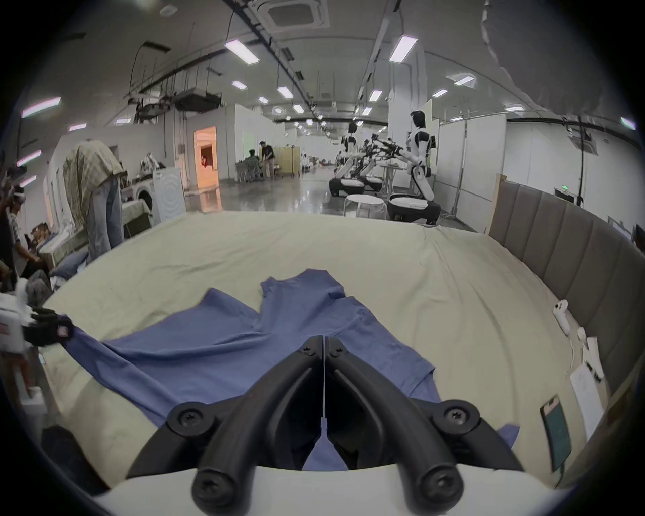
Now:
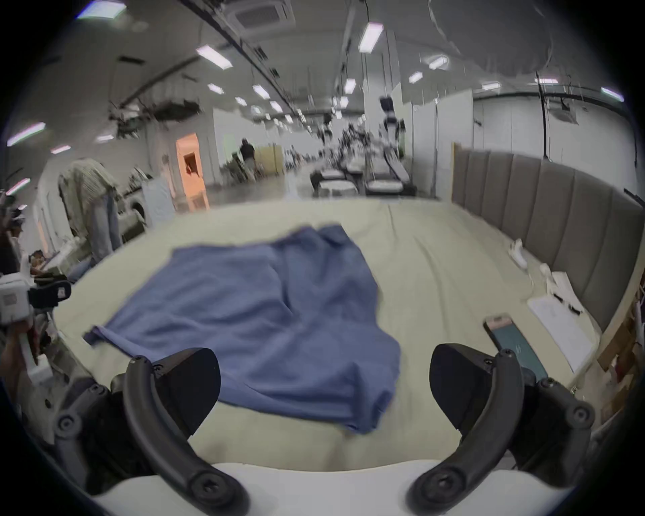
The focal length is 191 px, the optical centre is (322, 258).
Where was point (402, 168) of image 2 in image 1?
[428, 186]
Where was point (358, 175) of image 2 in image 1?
[377, 187]
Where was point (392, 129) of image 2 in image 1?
[423, 145]
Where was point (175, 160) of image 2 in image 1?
[192, 150]
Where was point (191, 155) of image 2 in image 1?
[208, 148]
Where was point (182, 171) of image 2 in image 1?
[197, 162]
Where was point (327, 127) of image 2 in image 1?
[351, 135]
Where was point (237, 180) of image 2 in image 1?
[252, 177]
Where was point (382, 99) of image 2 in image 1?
[414, 114]
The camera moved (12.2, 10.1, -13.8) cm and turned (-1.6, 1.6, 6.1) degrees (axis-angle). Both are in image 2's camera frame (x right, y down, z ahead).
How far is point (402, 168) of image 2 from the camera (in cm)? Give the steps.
Match in image 1: (428, 186)
Lens distortion: too large to triangulate
Estimated depth: about 231.4 cm
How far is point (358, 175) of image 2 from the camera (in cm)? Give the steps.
Match in image 1: (377, 187)
Lens distortion: small
Without the rotation = (377, 187) rotated by (1.6, -1.6, -6.1) degrees = (364, 176)
Parallax in x = 364 - 358 = 6 px, too small to triangulate
Estimated depth: about 470.3 cm
